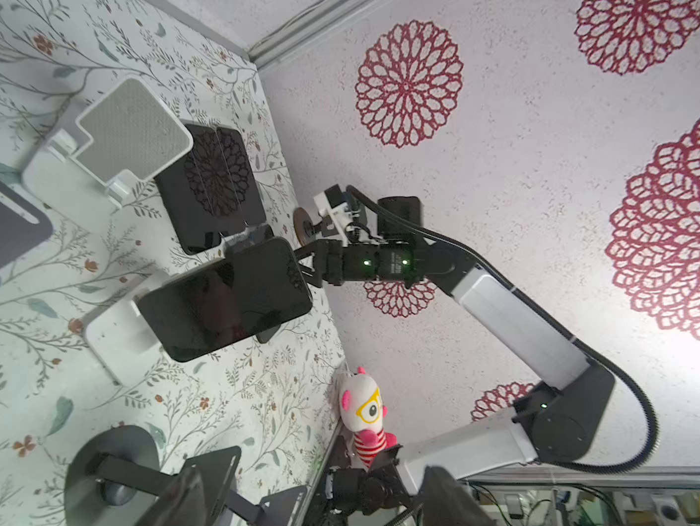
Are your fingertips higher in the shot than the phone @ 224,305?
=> no
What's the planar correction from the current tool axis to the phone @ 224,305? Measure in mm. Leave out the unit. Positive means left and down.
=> (79, 53)
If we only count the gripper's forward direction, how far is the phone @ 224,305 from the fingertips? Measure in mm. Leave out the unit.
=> 203
